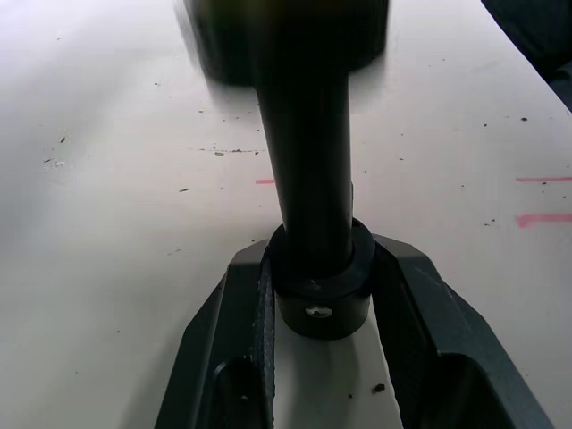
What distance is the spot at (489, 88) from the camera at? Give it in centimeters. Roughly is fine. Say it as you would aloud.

Seventeen centimetres

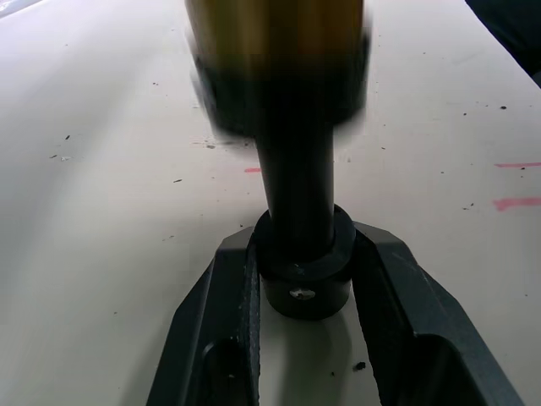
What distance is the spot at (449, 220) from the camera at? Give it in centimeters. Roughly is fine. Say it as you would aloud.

Eleven centimetres

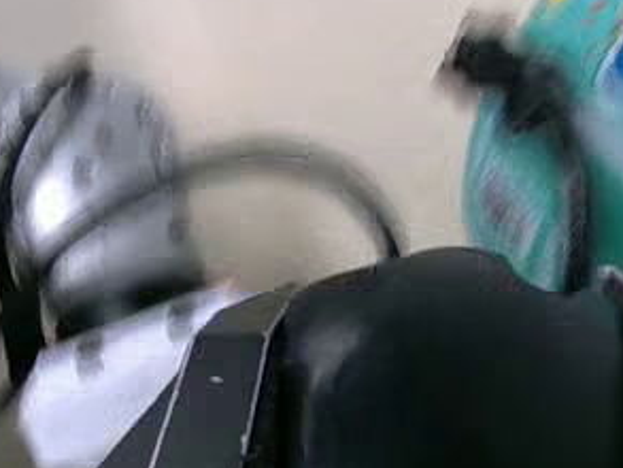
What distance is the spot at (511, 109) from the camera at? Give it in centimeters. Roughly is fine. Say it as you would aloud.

Twenty centimetres

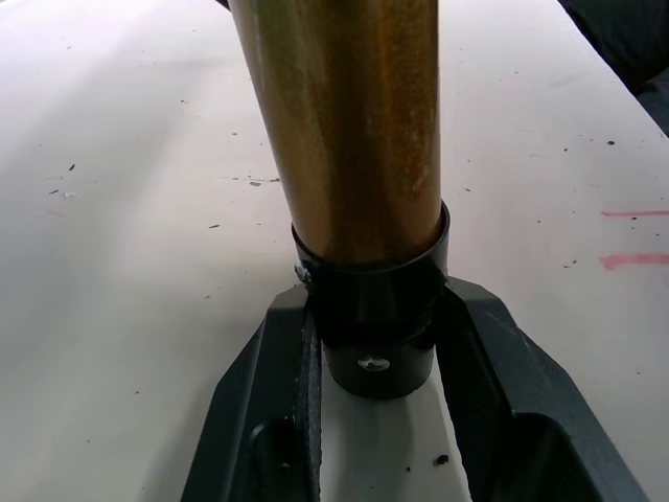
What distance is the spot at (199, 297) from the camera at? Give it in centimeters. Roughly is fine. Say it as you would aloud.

Eleven centimetres

